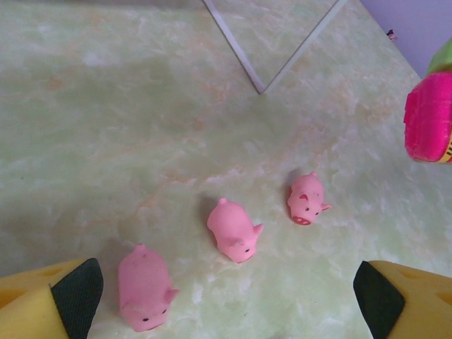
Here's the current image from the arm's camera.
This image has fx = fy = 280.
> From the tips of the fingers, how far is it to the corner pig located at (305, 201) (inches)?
6.6 in
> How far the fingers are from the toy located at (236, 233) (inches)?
4.2 in
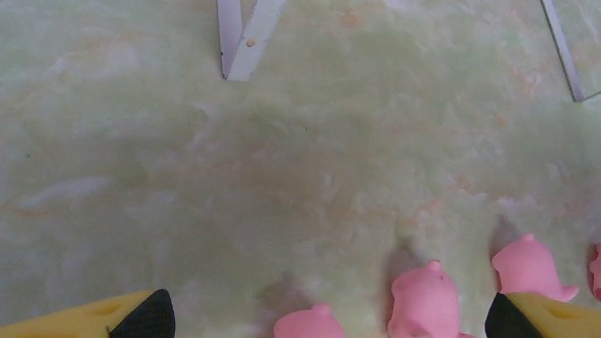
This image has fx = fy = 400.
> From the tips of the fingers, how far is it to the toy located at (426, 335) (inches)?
3.8 in
